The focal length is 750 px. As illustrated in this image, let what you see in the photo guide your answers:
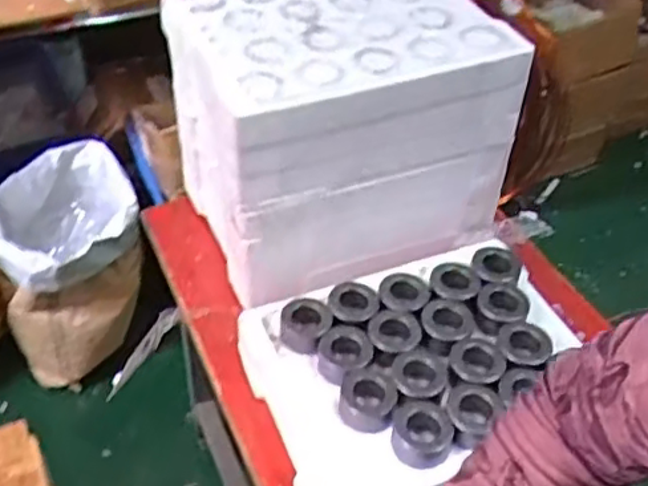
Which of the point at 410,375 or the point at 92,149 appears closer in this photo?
the point at 410,375

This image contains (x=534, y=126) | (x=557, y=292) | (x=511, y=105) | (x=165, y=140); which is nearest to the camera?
(x=511, y=105)

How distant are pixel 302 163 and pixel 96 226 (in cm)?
92.4

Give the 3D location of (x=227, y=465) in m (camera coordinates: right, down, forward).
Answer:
(-0.175, 0.402, 1.359)

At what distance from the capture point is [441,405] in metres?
0.810

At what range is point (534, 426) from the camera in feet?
1.436

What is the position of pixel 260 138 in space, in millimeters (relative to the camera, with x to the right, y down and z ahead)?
(-70, -115, 819)

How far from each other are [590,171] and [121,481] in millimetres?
1573

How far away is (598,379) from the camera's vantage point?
1.311 feet

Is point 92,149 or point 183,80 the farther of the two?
point 92,149

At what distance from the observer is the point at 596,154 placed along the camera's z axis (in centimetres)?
229.2

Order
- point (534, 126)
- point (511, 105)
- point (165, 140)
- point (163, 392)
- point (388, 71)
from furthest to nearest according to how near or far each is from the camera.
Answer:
1. point (534, 126)
2. point (163, 392)
3. point (165, 140)
4. point (511, 105)
5. point (388, 71)

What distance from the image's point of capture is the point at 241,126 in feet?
2.578

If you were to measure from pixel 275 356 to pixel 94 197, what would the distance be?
2.976ft

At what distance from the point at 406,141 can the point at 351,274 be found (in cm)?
21.5

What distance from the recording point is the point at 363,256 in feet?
3.323

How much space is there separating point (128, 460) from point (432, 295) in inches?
36.11

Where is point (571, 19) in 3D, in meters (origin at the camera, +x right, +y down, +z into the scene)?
(0.666, -0.602, 2.015)

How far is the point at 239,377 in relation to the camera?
3.064ft

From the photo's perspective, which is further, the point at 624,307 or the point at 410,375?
the point at 624,307

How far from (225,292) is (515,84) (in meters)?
0.465

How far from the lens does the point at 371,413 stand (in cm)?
79.9

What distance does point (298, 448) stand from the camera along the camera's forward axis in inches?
36.26
